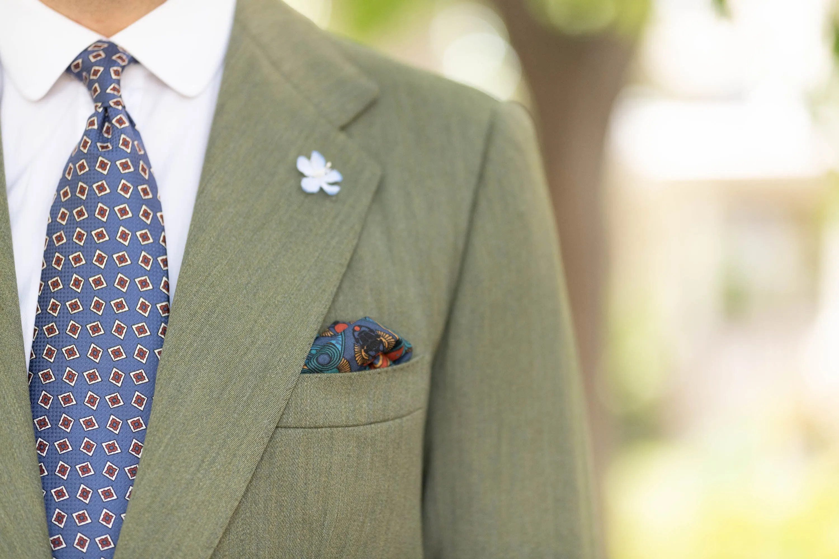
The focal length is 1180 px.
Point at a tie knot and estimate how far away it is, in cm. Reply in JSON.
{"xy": [101, 73], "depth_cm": 85.2}
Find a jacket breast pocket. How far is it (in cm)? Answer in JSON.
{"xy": [357, 395], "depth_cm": 83.0}
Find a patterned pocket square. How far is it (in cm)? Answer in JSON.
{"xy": [356, 348], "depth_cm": 82.8}
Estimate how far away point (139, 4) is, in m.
0.88
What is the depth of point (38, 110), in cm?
85.8
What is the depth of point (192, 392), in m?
0.80
